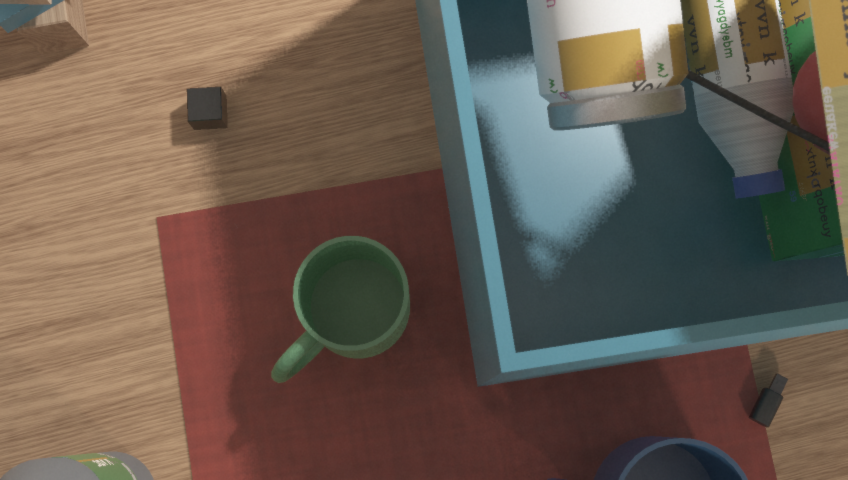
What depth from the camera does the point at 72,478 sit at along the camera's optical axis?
0.591m

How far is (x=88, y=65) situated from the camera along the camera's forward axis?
779 millimetres

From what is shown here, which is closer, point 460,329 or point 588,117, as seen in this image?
point 588,117

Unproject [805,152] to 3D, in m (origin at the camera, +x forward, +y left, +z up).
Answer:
(0.691, -0.237, 0.054)

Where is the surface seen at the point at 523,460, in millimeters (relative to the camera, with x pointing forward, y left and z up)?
(735, -66, -146)

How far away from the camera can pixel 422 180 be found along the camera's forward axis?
76.5cm

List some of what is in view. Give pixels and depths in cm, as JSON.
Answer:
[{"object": "bottle", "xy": [748, 70], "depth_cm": 66.2}, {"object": "cube", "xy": [207, 108], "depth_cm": 75.0}]

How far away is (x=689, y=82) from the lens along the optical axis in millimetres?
774

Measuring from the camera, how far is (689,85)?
0.774 meters

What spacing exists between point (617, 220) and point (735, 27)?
0.519 ft

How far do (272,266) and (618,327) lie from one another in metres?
0.237

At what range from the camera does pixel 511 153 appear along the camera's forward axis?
766mm

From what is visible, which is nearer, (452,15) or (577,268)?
(452,15)

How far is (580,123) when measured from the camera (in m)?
0.572

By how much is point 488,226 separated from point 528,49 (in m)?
0.275

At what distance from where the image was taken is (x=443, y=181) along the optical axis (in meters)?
0.765

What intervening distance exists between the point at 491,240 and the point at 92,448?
0.351 m

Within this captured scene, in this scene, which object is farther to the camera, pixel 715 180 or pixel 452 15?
pixel 715 180
